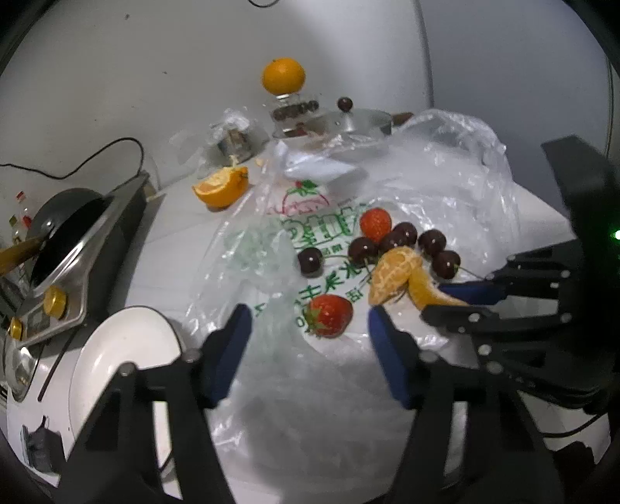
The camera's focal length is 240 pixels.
Reading the picture like a line of English text, which of the cut orange at (221,186) or the strawberry at (329,314) would you reach last?
the strawberry
Measuring horizontal pixel position from the image's left edge, is the cut orange at (221,186) nearer to that edge than the strawberry at (329,314)?
yes
Would the whole orange at (283,76) need a longer hook than the strawberry at (329,314) to pull it in to the camera?
yes
